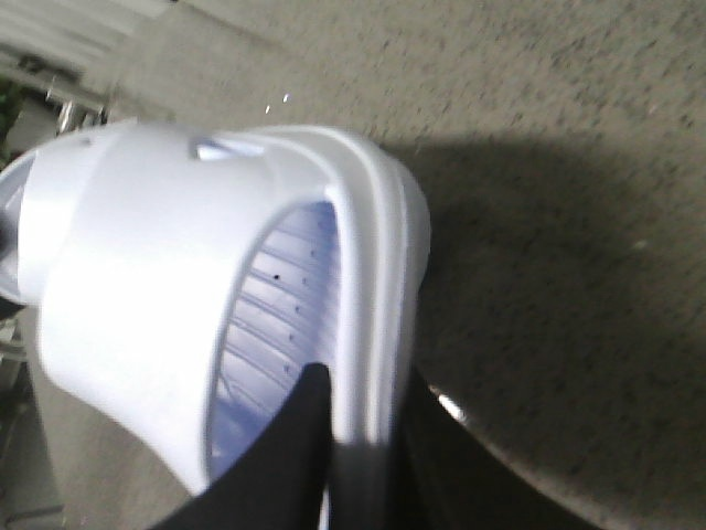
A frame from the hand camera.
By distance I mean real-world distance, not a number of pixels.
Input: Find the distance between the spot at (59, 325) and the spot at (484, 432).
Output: 14.0 centimetres.
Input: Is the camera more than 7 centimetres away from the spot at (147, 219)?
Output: Yes.
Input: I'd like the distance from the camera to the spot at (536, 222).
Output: 19.6 centimetres.
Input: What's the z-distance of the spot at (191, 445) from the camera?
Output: 14.3 centimetres.
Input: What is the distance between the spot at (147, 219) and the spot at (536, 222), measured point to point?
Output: 13.1 centimetres.
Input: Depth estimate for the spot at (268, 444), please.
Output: 8.1 centimetres.
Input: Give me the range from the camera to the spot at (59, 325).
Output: 15.4 centimetres.
